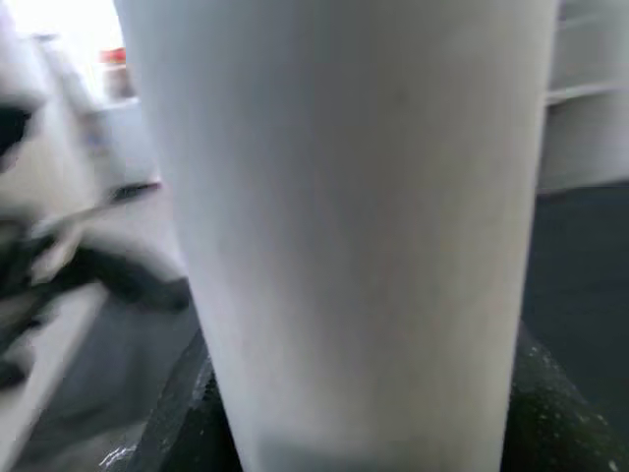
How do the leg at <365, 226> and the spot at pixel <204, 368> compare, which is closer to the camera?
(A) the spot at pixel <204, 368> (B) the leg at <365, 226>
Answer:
(B)
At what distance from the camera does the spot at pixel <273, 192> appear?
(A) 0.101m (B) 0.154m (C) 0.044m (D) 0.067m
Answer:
(C)
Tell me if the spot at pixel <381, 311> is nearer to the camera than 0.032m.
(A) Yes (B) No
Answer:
(B)
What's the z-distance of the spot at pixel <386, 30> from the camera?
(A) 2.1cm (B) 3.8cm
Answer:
(B)
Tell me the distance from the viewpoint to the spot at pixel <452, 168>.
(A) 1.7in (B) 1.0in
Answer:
(A)
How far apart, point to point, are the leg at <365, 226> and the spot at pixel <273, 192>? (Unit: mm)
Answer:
11mm.
